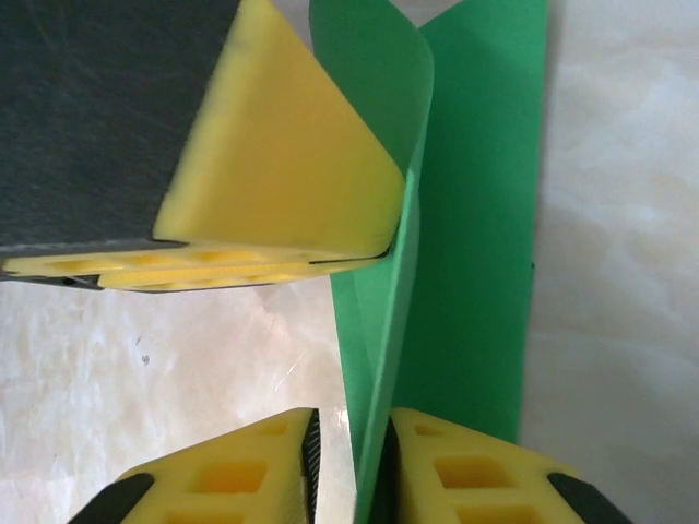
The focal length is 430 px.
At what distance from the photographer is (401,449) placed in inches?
2.84

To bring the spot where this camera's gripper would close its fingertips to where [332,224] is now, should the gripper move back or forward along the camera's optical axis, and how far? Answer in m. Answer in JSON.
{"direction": "back", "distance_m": 0.027}

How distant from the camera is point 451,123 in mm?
103

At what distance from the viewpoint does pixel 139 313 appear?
17.4 centimetres

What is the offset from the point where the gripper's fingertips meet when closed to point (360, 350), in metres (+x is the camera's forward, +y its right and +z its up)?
(0.013, 0.002, 0.014)

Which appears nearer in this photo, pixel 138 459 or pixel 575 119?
pixel 575 119

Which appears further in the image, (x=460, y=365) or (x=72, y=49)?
(x=460, y=365)

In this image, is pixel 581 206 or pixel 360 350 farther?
pixel 360 350

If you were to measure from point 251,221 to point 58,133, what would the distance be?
0.085ft

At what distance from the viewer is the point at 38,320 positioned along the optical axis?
234mm

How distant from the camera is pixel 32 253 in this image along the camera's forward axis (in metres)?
0.05

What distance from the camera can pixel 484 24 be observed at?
102 mm

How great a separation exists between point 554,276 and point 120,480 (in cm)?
8.4

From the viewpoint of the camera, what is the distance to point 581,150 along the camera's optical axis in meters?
0.09

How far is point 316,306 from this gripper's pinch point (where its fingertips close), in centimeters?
3.7

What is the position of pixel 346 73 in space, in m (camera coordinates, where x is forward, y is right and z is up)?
(0.101, -0.001, 0.046)

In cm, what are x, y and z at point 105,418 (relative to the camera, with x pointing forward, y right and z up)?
(17.6, -10.1, -6.3)

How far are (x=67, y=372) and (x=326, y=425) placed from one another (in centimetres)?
15.9

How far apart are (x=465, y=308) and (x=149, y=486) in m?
0.07

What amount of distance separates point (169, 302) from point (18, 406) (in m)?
0.14

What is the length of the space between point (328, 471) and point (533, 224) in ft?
0.25

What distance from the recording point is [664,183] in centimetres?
7.7

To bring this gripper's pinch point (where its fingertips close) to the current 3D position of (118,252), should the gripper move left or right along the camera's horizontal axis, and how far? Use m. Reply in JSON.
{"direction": "left", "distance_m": 0.030}

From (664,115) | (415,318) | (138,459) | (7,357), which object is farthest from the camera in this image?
(7,357)

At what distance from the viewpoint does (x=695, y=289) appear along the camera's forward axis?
0.236 feet

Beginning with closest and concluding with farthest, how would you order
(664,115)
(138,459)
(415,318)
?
1. (664,115)
2. (415,318)
3. (138,459)

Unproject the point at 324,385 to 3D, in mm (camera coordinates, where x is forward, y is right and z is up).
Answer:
(114, -7, -32)
